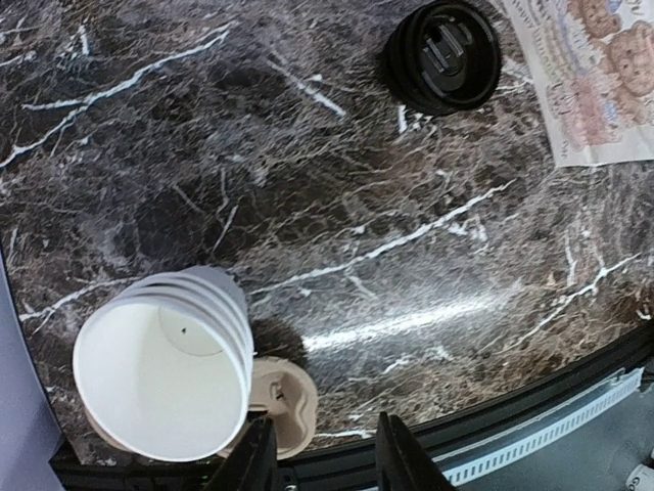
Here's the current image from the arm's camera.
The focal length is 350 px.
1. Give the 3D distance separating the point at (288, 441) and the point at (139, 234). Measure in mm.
Straight line: 227 mm.
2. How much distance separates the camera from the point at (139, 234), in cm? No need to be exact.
Roughly 28 cm.
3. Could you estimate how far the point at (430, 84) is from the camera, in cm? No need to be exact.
Depth: 22 cm.
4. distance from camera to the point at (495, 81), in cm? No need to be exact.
The camera is 24 cm from the point at (495, 81).
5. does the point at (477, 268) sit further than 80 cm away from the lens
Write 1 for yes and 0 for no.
0
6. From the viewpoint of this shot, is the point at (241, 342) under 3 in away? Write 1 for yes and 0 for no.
0
